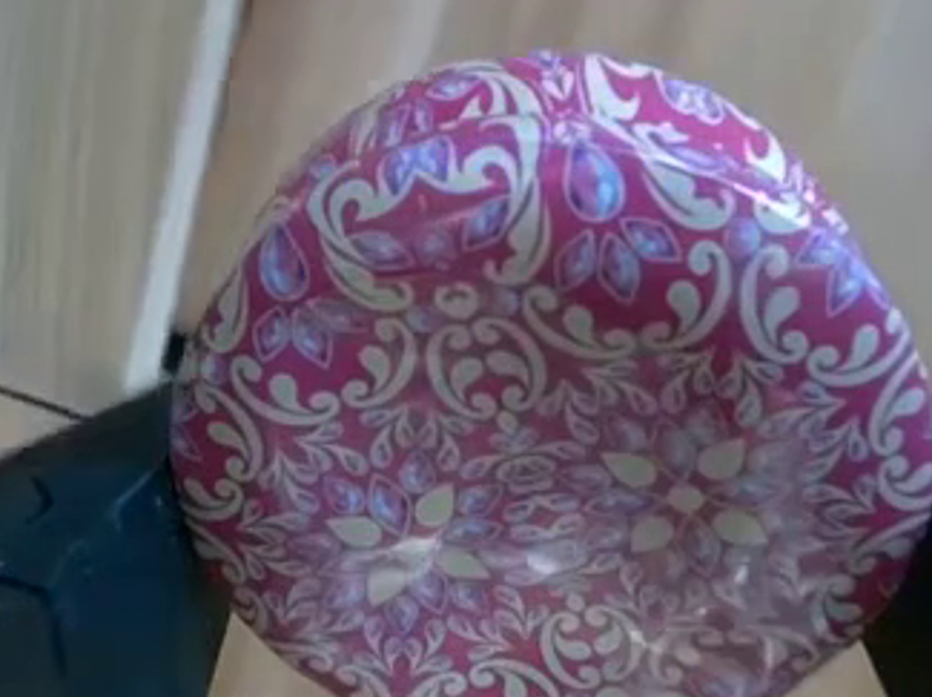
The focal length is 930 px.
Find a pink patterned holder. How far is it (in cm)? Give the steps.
Pixel: (560, 434)
Endpoints: (301, 171), (804, 674)
Apparent span = √((804 - 301)² + (674 - 171)²) = 711 px
Real span ≈ 6.3 cm
Distance = focal length · real span / apparent span = 930 · 6.3 / 711 = 8.2 cm
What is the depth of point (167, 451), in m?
0.078
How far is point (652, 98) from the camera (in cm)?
7.6
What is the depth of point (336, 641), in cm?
8.6
